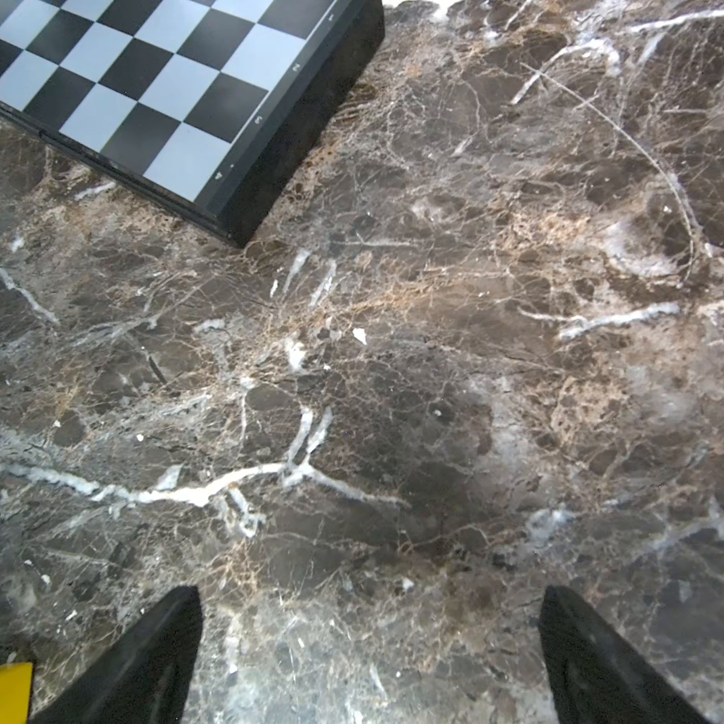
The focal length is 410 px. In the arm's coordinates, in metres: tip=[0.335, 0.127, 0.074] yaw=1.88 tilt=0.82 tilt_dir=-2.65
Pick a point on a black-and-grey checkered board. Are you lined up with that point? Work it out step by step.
Black-and-grey checkered board: pixel (149, 79)
Where the gripper would land, going straight down: (399, 573)
Error right in the picture ≈ -0.121 m
Error up in the picture ≈ 0.217 m
Picture right, in the arm's axes = (cos(yaw), sin(yaw)) = (cos(1.88), sin(1.88)) = (-0.304, 0.953)
Picture up, in the arm's axes = (-sin(yaw), cos(yaw)) = (-0.953, -0.304)
Move = error right × picture right + error up × picture up = -0.121 × (-0.304, 0.953) + 0.217 × (-0.953, -0.304) = (-0.170, -0.181) m
New position = tip + move = (0.335, 0.127) + (-0.170, -0.181) = (0.165, -0.054) m
Length of the move = √((-0.170)² + (-0.181)²) = 0.248 m
Lined up (within 0.02 m)? 0.248 ≥ 0.02, so no
